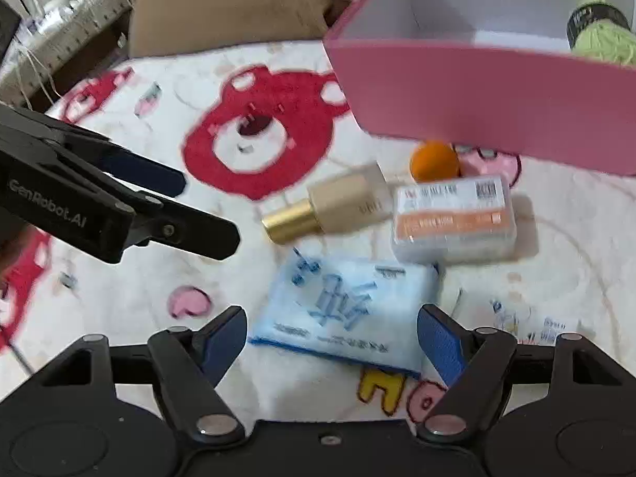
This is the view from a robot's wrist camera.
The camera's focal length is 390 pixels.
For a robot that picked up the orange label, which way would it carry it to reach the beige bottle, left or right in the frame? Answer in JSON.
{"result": "left"}
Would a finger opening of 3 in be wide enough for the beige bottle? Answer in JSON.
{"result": true}
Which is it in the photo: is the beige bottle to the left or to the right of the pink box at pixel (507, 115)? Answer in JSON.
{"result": "left"}
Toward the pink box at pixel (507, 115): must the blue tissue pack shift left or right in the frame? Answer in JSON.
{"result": "right"}
